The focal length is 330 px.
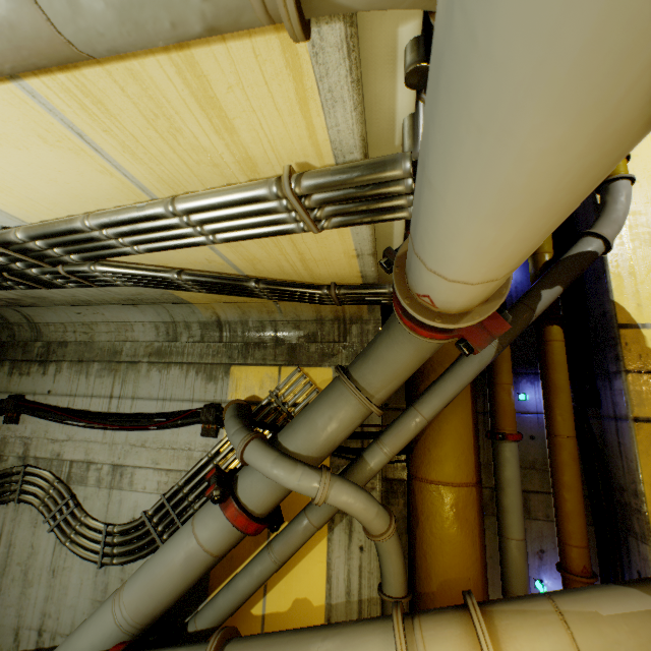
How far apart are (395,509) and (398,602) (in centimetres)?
139

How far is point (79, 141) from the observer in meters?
1.43

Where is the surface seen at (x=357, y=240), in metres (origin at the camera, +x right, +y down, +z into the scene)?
(0.22, -0.58, 2.22)

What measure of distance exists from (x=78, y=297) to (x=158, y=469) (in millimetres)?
2282

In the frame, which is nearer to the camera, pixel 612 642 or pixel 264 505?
pixel 612 642

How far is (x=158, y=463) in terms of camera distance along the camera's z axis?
4008mm

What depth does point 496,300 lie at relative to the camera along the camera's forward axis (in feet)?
5.84

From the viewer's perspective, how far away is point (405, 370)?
2.91 meters

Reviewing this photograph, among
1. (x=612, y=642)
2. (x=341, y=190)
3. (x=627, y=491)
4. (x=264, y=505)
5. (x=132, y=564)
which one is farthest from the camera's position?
(x=132, y=564)

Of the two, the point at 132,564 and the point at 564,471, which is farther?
the point at 132,564

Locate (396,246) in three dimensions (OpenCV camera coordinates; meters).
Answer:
(0.54, -0.61, 2.51)

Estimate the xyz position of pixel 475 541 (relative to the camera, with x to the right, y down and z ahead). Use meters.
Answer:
(1.41, 2.03, 3.06)

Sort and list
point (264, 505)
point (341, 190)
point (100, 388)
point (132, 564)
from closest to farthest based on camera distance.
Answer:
point (341, 190)
point (264, 505)
point (132, 564)
point (100, 388)

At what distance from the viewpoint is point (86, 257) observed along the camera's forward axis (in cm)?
232

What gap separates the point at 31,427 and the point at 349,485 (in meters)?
4.54

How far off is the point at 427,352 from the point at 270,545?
8.09ft

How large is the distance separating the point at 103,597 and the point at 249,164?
16.5 feet

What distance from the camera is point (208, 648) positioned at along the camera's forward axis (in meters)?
2.46

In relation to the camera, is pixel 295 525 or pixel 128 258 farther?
pixel 295 525

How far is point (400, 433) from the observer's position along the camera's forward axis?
3180 mm

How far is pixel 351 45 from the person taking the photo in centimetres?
99

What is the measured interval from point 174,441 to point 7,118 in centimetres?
359

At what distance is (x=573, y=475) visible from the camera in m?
3.21
